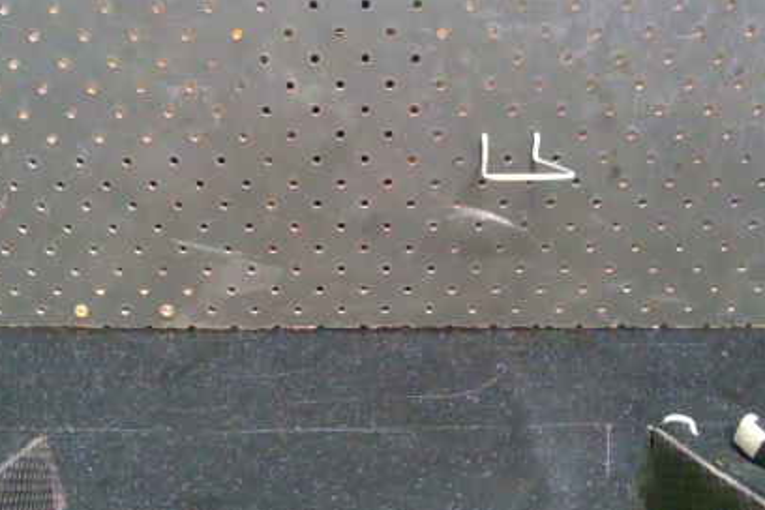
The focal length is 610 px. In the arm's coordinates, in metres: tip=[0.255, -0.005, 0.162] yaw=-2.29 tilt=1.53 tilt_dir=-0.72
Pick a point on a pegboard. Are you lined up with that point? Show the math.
Pegboard: pixel (104, 124)
Going straight down, the gripper lands: below the image
Error right in the image: about -0.139 m
Error up in the image: about 0.240 m
Image right, in the arm's axes = (cos(yaw), sin(yaw)) = (cos(-2.29), sin(-2.29)) = (-0.659, -0.752)
Image up, in the arm's axes = (-sin(yaw), cos(yaw)) = (0.752, -0.659)
Move = error right * image right + error up * image up = -0.139 * (-0.659, -0.752) + 0.240 * (0.752, -0.659) = (0.272, -0.054) m
Goal = tip + move = (0.255, -0.005) + (0.272, -0.054) = (0.527, -0.059) m
Distance to move = sqrt(0.272^2 + (-0.054)^2) = 0.277 m
Lined up (within 0.02 m)? 0.277 >= 0.02, so no
